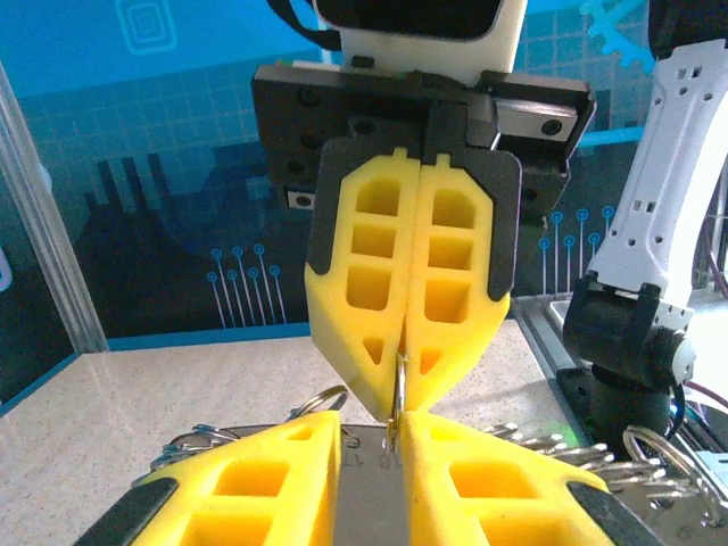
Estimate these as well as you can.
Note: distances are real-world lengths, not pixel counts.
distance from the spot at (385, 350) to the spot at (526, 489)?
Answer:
0.044 meters
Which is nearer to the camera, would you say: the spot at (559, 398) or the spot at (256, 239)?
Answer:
the spot at (559, 398)
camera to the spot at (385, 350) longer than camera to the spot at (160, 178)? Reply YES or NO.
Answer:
NO
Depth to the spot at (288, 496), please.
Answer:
0.061 meters
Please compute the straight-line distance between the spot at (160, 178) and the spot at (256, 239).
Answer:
0.175 meters
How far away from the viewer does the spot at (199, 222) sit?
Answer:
0.710 meters
